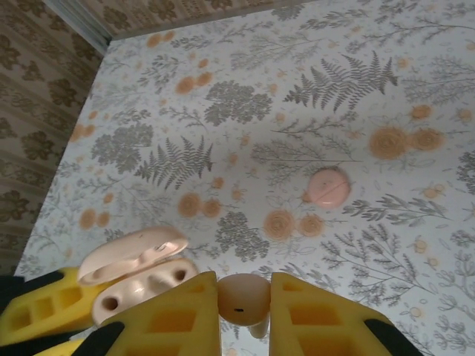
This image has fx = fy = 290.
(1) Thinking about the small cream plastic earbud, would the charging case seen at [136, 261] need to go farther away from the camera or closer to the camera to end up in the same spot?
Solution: closer
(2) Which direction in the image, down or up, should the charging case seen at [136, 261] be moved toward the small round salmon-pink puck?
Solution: up
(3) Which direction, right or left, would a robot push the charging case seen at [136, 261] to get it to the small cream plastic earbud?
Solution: right
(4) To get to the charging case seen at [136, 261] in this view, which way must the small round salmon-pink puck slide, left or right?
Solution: left
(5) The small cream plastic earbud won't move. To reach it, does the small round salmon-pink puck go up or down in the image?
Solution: down
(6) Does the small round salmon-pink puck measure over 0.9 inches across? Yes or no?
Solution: yes
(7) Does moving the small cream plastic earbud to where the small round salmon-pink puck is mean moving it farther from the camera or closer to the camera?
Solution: farther
